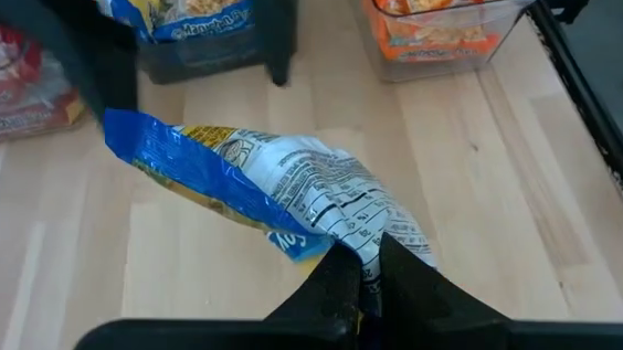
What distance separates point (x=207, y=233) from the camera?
341 millimetres from the camera.
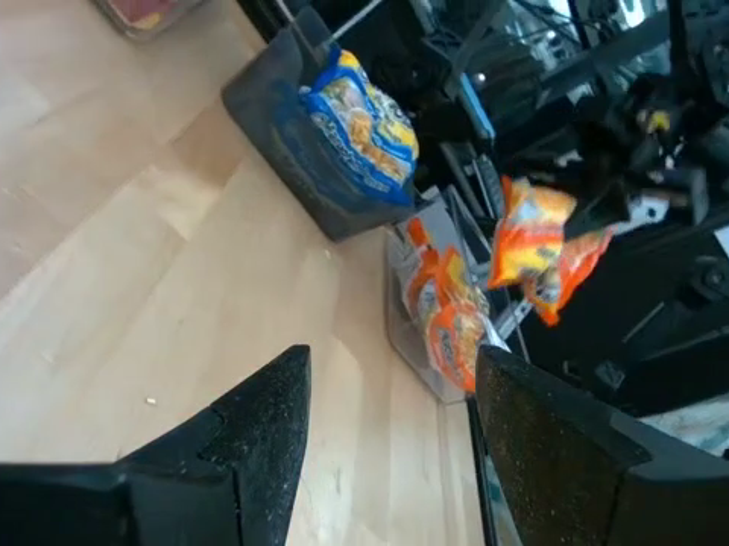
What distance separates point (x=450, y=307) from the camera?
489 millimetres from the camera.
